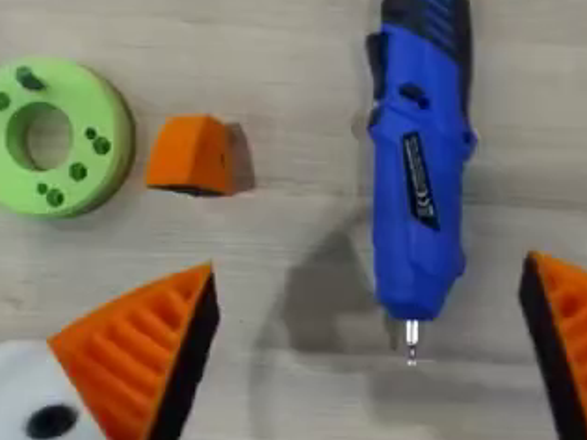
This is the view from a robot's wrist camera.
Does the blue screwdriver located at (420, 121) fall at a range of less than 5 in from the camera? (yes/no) no
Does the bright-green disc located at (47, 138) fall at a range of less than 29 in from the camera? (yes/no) yes
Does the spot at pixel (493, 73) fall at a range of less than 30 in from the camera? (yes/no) yes
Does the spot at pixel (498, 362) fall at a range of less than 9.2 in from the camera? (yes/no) no
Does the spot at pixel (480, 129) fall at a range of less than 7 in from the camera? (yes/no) no
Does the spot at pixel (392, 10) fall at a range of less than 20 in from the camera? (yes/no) yes
